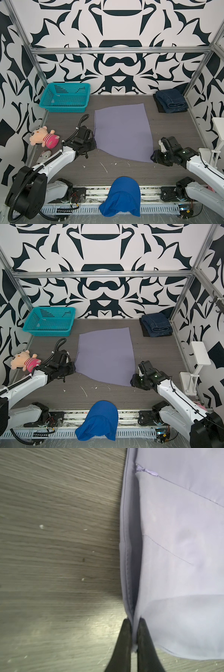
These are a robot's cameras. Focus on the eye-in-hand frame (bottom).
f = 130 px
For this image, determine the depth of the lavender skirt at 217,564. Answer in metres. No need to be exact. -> Depth: 0.13 metres.
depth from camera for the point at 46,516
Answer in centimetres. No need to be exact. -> About 12 centimetres from the camera.
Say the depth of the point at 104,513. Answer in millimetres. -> Its depth is about 134 millimetres.
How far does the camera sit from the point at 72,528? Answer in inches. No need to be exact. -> The depth is 5 inches.
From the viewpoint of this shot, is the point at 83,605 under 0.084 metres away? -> nope
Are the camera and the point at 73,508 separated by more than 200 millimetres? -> nope
